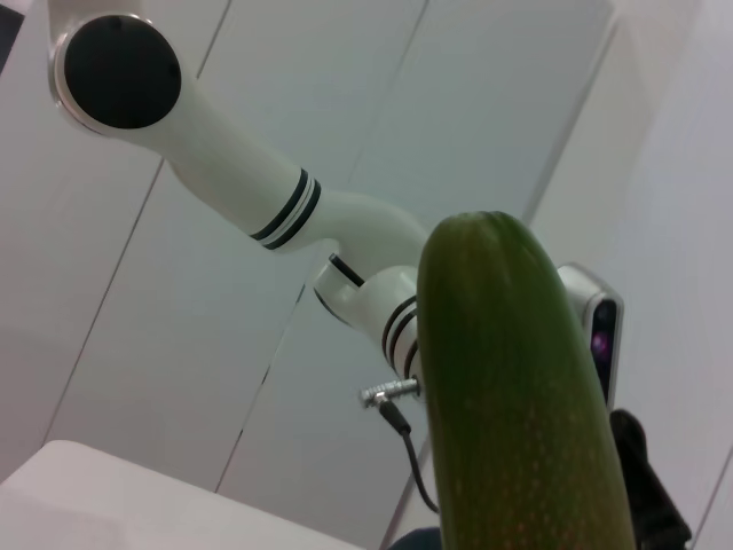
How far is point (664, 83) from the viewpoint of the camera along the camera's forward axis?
1.066 m

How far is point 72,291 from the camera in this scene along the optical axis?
1.406 meters

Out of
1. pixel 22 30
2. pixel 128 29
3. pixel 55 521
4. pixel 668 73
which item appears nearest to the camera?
pixel 128 29

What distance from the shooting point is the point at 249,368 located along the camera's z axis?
1.424 meters

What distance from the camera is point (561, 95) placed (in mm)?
1437

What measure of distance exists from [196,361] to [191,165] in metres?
1.016

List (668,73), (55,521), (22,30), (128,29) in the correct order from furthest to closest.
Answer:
(22,30)
(668,73)
(55,521)
(128,29)

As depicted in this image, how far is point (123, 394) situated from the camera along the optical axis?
141.7 cm

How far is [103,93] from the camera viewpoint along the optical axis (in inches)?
15.75

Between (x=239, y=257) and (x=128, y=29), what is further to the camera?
(x=239, y=257)

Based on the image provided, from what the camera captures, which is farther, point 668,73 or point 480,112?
point 480,112

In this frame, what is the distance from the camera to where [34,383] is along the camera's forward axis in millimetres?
1409

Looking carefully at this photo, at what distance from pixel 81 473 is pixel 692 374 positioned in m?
0.623

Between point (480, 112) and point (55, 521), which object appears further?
point (480, 112)

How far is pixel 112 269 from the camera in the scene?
140.9 centimetres

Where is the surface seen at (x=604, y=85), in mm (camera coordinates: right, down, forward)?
(424, -355, 1290)

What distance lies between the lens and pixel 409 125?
1.425 meters

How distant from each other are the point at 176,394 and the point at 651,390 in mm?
956

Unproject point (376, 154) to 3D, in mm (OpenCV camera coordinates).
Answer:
(4, -254, 1423)

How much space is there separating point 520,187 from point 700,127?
0.536 metres

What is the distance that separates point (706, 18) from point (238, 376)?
1.039m

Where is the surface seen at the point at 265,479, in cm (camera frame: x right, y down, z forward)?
(-22.5, 41.6, 143.6)

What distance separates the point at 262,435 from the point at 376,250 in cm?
98.0
